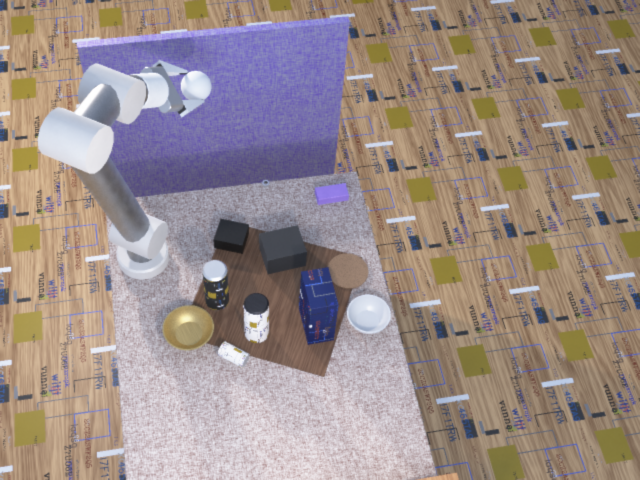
I want to know how far the block at [231, 236] is from the camera. Tell me briefly. -> Measured from the camera, the block at [231, 236] is 7.1 feet away.
Would you mind estimating how wide the bowl at [368, 314] is? Tell me briefly. -> In reality, the bowl at [368, 314] is 0.3 feet wide.
